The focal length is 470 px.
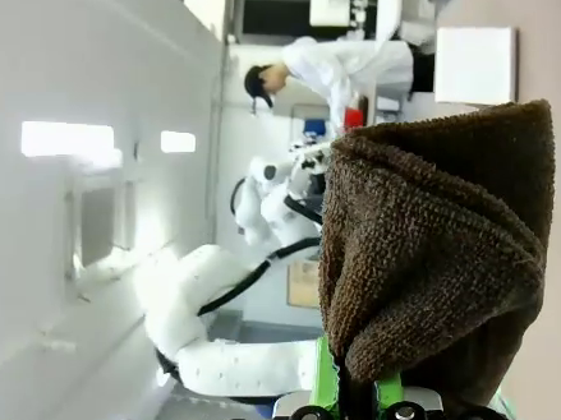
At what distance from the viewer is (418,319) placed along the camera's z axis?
108mm

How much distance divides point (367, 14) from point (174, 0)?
204.7 centimetres

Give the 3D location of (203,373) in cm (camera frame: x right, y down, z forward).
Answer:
(-14.6, 31.3, 84.9)

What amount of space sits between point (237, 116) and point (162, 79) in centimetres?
188.8

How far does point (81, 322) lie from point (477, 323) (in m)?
3.093

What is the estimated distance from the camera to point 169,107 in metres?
4.203

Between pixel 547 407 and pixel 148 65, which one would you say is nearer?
pixel 547 407

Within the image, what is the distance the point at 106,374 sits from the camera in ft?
10.333

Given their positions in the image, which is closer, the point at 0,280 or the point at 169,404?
the point at 0,280

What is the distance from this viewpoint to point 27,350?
218.9 centimetres

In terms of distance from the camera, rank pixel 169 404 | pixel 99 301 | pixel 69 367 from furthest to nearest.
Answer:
pixel 169 404 > pixel 99 301 > pixel 69 367

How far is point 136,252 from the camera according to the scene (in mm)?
3673

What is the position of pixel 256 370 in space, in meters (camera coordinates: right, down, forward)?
(-0.044, 0.300, 0.833)

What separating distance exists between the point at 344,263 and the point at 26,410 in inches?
105.25

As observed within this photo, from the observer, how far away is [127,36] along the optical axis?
3.152m

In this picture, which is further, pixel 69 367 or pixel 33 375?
pixel 69 367

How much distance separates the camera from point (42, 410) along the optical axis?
229.5 centimetres

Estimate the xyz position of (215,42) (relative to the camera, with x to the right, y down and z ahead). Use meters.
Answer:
(-0.769, -2.017, 5.332)

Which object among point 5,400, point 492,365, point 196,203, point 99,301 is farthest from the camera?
point 196,203

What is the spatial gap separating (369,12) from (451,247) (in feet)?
16.934

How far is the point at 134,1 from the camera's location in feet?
10.475

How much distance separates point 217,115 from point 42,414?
423.7 centimetres

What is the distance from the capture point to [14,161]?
6.742 ft
